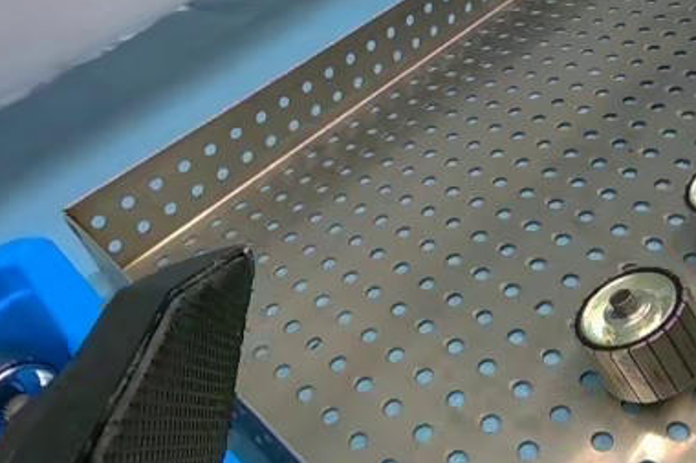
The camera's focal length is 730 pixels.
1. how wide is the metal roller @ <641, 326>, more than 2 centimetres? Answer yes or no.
yes
